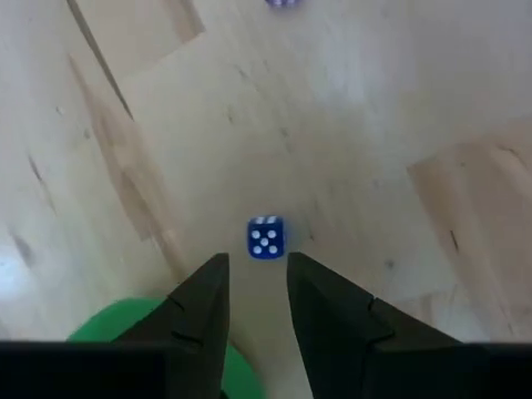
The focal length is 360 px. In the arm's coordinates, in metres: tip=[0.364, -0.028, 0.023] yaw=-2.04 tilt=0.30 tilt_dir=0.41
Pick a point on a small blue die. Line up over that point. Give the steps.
Small blue die: pixel (266, 227)
Spot straight below the gripper: (272, 239)
Offset right in the picture ≈ -0.002 m
Offset up in the picture ≈ 0.004 m
Picture right, in the arm's axes = (cos(yaw), sin(yaw)) = (cos(-2.04), sin(-2.04)) = (-0.452, -0.892)
Picture up, in the arm's axes = (-sin(yaw), cos(yaw)) = (0.892, -0.452)
Move = offset right · picture right + offset up · picture up = -0.002 · (-0.452, -0.892) + 0.004 · (0.892, -0.452) = (0.004, 0.000) m
New position = tip + move = (0.364, -0.028) + (0.004, 0.000) = (0.368, -0.028) m
Distance to move = √(0.004² + 0.000²) = 0.004 m
Lined up before the move (within 0.02 m)? 0.004 < 0.02, so yes
